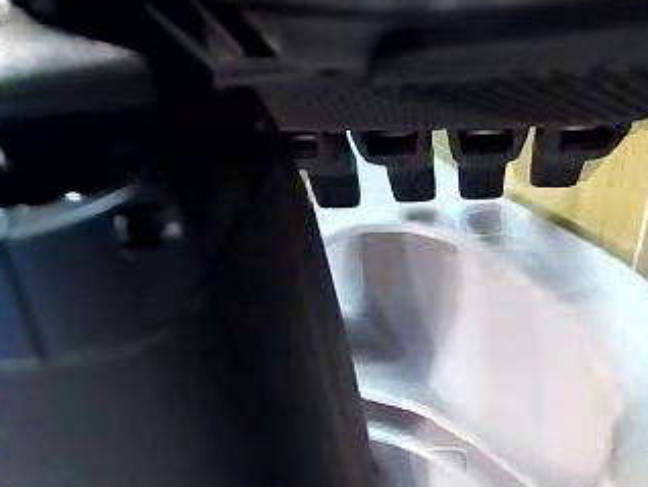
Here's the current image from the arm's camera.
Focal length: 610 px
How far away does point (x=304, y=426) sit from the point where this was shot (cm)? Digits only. 5.9
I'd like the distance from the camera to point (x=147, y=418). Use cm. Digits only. 5.0
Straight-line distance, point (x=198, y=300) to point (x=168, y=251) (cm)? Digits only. 0.5
